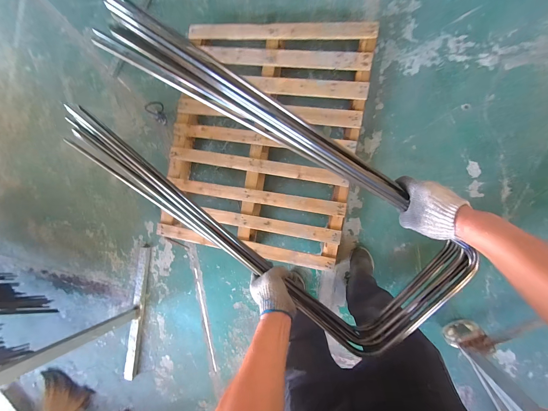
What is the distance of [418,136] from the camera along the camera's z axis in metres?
1.18

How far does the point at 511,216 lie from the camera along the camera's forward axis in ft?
3.59

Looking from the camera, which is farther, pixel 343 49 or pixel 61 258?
pixel 61 258

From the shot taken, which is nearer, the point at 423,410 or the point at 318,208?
the point at 423,410

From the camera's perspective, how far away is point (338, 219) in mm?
1149

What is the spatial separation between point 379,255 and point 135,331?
145.0 centimetres

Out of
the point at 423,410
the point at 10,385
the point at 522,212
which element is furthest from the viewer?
the point at 10,385

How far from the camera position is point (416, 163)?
46.87 inches

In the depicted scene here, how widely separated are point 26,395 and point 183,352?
43.30 inches

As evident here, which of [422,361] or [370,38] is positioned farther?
[370,38]

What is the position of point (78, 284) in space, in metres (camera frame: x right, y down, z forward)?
(-1.261, 0.510, 1.546)

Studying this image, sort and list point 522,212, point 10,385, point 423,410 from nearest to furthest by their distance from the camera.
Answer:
1. point 423,410
2. point 522,212
3. point 10,385

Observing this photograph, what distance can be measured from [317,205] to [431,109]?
0.73m

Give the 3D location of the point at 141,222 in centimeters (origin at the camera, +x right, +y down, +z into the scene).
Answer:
(-79.6, 10.5, 144.1)

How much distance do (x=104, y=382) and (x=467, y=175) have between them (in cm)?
235.8

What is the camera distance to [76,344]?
1.06m

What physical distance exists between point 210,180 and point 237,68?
0.61 metres

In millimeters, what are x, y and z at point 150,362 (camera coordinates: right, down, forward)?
(-728, 923, 1407)

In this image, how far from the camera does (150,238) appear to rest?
146.3 cm

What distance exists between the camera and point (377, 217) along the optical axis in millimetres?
1219

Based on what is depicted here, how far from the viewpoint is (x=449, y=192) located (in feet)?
1.37

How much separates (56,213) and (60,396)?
1141mm

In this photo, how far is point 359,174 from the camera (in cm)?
47.4
